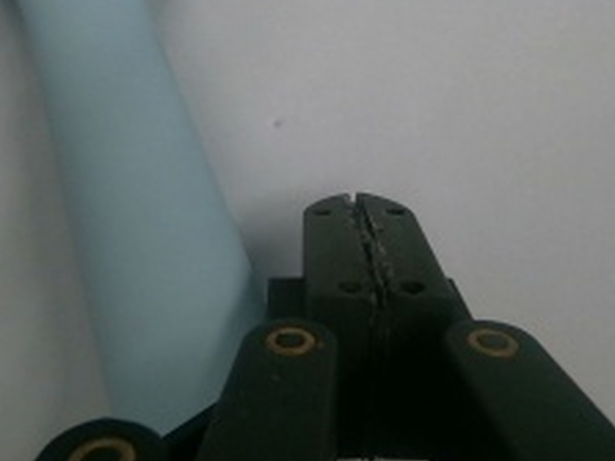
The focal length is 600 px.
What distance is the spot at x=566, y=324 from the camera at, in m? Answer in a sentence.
The spot at x=566, y=324 lies at roughly 0.12 m from the camera.
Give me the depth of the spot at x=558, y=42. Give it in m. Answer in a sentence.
In this image, the depth of the spot at x=558, y=42 is roughly 0.13 m.
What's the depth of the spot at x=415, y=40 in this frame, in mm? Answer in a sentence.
Along the camera's viewing axis, the spot at x=415, y=40 is 126 mm out.
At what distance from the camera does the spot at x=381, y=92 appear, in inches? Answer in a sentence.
The spot at x=381, y=92 lies at roughly 5 in from the camera.
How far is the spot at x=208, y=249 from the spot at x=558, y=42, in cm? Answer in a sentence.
The segment joining the spot at x=208, y=249 and the spot at x=558, y=42 has a length of 9 cm.
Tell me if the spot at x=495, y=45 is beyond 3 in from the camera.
yes
